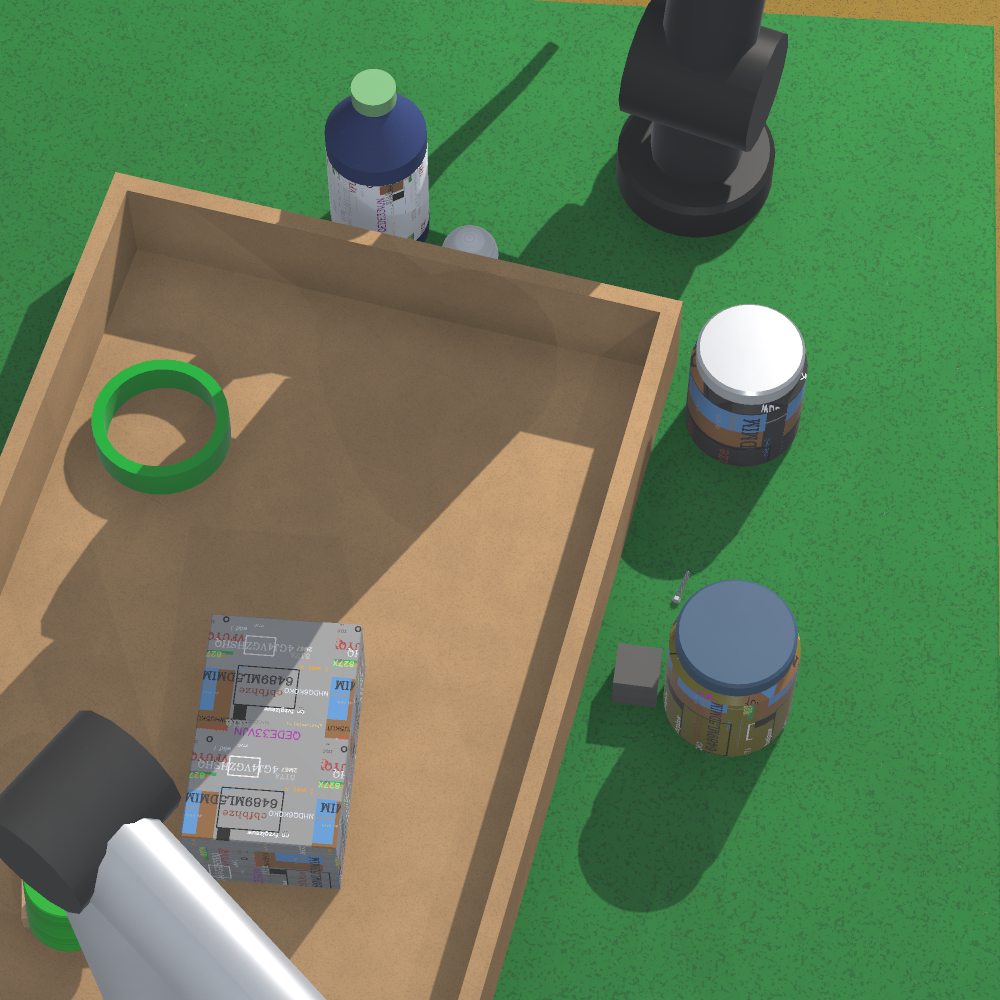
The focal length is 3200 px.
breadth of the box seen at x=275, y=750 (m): 0.1
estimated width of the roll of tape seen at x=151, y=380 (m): 0.1
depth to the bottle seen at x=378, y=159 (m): 2.1
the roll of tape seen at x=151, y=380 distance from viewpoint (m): 2.2
